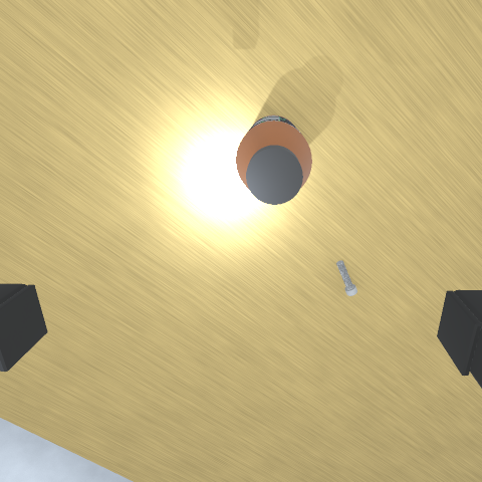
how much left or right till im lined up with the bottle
right 0.005 m

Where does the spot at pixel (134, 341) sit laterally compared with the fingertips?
left 0.166 m

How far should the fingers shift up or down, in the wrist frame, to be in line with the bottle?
up 0.022 m

